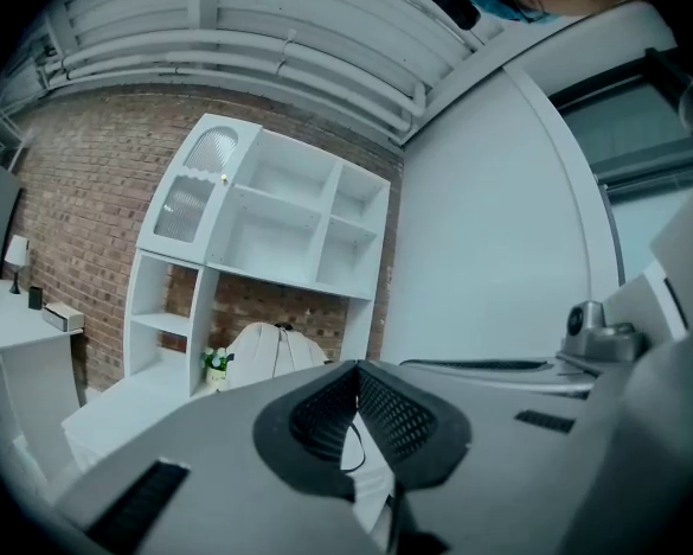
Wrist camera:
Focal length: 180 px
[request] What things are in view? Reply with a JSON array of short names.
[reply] ["white shelving unit", "brick wall", "ceiling pipes", "table lamp", "white desk", "potted plant", "cream backpack", "window", "gripper"]
[request] Is the backpack at (275, 349) at less than 100 cm from the camera?
[reply] yes
[request] Tell me the distance between the camera and the spot at (443, 268). Answer in cm. Roughly is fine. Reply in plain English.
[reply] About 83 cm.
[request] Compute the depth of the spot at (299, 132) in camera coordinates. Answer in cm. Roughly is fine. Reply in plain English.
[reply] That's 103 cm.
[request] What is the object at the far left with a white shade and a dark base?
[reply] It is a small table lamp.
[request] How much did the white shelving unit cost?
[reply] The photo can't tell us what the shelving unit cost.
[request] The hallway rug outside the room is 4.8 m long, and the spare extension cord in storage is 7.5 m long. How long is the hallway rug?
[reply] The hallway rug is 4.8 m long.
